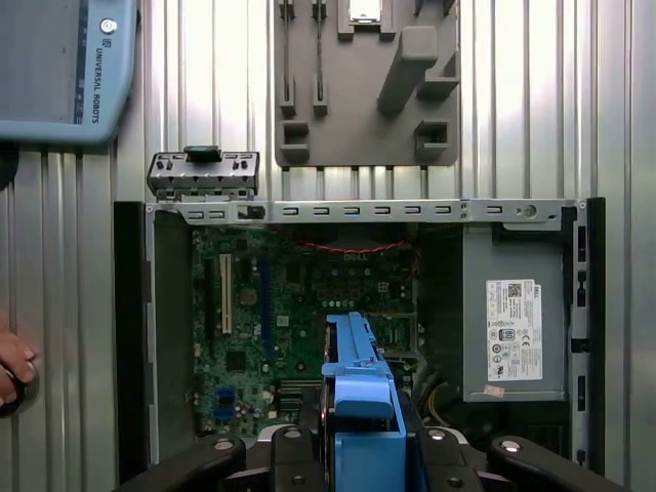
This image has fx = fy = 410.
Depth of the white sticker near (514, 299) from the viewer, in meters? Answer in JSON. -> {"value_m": 0.308}
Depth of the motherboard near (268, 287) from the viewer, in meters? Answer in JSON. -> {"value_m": 0.444}
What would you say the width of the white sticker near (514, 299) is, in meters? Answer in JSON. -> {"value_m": 0.042}
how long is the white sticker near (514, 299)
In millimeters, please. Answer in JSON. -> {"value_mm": 77}
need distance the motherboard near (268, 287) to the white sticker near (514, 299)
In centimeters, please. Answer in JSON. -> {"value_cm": 24.8}
